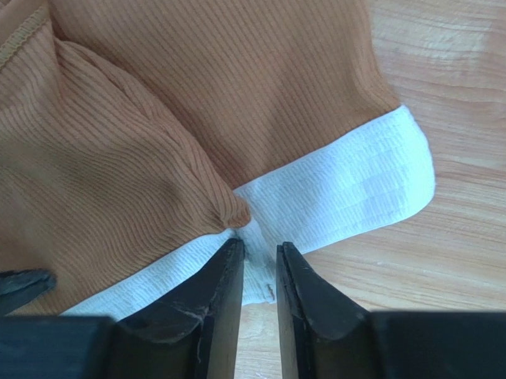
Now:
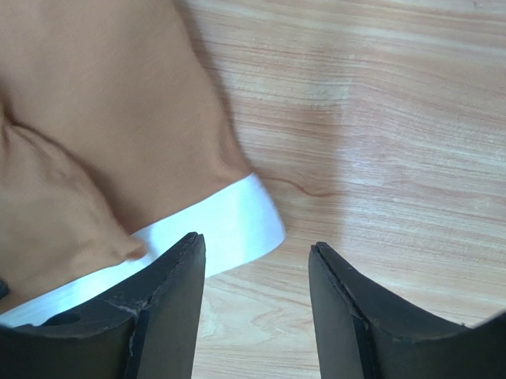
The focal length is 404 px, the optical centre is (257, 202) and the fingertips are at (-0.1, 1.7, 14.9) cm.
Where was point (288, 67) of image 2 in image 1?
[408, 0]
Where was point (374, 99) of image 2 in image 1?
out of view
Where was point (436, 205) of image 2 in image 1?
out of view
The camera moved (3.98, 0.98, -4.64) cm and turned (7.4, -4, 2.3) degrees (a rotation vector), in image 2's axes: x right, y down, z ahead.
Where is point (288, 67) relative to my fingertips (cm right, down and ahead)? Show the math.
Match in image 1: (408, 0)
Lens distortion: small
With the camera's turn undone = (408, 0) rotated by (-7.4, 4, -2.3) degrees = (425, 51)
Shift in x = 425 − 288 = 137 px
Pixels from centre = 425 − 257 = 168 px
Depth = (focal length × move right − pixels from centre × move ahead) / shift = (404 × 3.98 − 168 × (-4.64)) / 137 = (1607.92 − (-779.52)) / 137 = 2387.44 / 137 = 17.4 cm
Right of the camera = (x − centre x) × depth / focal length = (288 − 257) × 17.4 / 404 = 1.3 cm
Down from the camera = (y − centre y) × depth / focal length = (67 − 202) × 17.4 / 404 = -5.8 cm
Offset = (right, down, depth) − fingertips = (1.3, -5.8, 17.4) − (-0.1, 1.7, 14.9) = (1.4, -7.5, 2.5) cm
If I closed now, would that point be between the fingertips? no
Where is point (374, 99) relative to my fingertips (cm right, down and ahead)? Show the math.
Match in image 1: out of view, so can't triangulate
Estimated depth ≈ 17.6 cm
Right of the camera = (x − centre x) × depth / focal length = (374 − 257) × 17.6 / 404 = 5.1 cm
Down from the camera = (y − centre y) × depth / focal length = (99 − 202) × 17.6 / 404 = -4.5 cm
Offset = (right, down, depth) − fingertips = (5.1, -4.5, 17.6) − (-0.1, 1.7, 14.9) = (5.2, -6.2, 2.7) cm
If I closed now, would that point be between the fingertips? no
